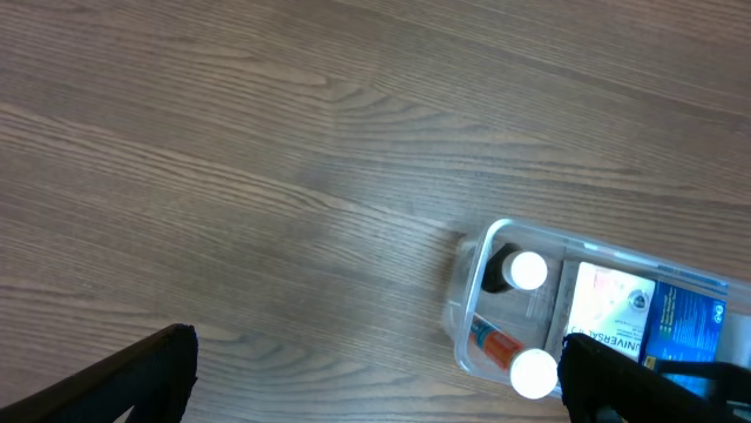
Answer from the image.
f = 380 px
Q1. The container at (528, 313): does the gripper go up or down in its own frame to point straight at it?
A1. down

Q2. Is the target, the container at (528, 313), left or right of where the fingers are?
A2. right

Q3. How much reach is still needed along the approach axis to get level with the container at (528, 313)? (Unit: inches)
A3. about 9.9 inches

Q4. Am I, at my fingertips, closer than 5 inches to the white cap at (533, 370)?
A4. no

